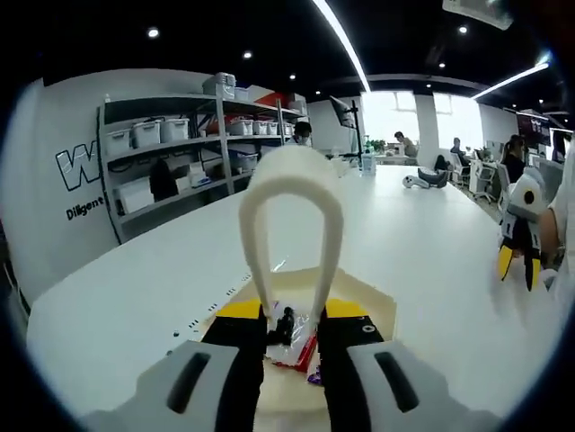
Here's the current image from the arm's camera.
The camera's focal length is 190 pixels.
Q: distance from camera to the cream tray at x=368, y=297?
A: Roughly 0.20 meters
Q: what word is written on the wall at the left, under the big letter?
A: diligent
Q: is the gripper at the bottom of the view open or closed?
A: it's open
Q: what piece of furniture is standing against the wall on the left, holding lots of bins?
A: shelf
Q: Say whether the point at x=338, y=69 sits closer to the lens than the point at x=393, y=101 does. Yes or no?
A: Yes
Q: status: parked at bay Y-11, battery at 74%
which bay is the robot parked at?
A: it's parked at bay Y-11.
